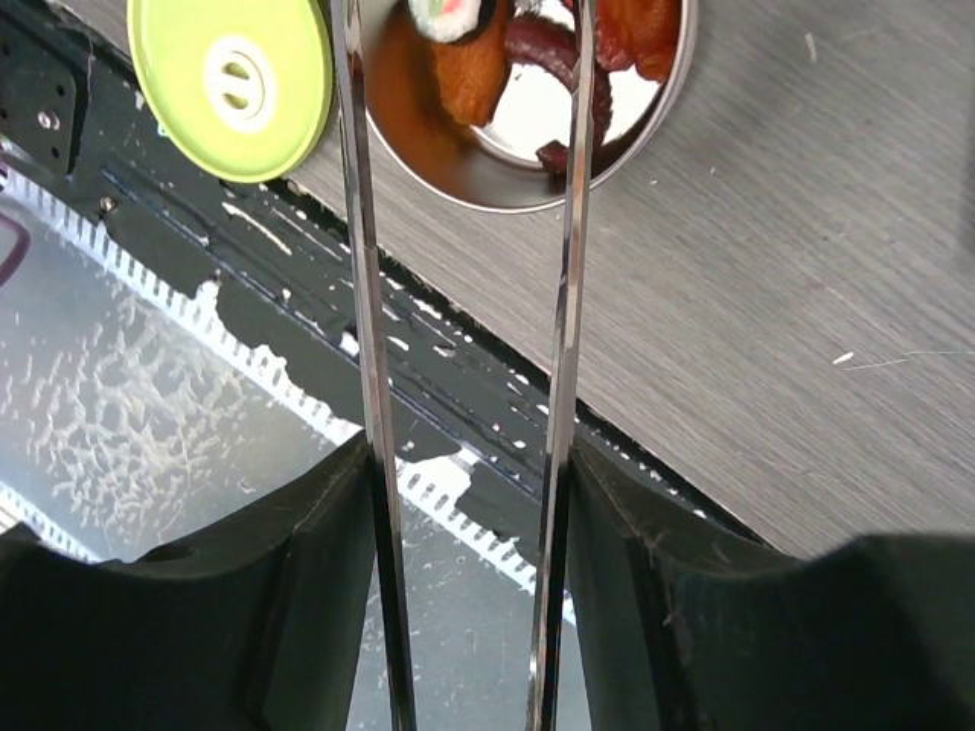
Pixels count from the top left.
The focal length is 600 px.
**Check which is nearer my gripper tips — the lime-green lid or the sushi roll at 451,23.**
the sushi roll

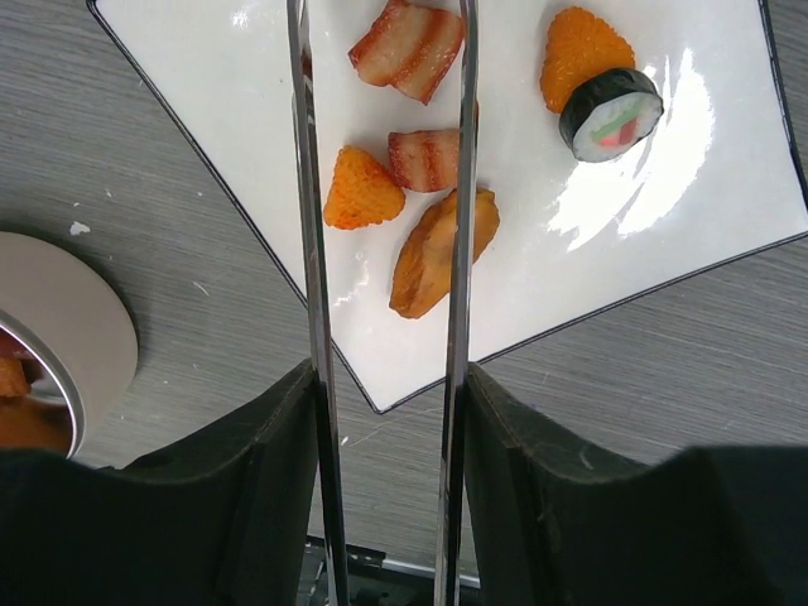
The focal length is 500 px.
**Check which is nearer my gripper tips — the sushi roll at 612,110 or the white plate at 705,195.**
the sushi roll

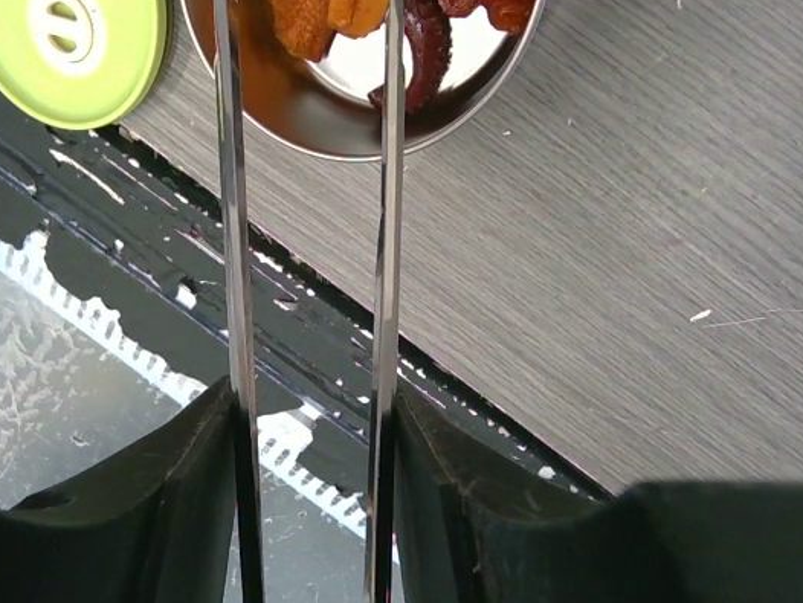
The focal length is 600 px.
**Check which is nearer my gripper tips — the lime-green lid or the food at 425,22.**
the food

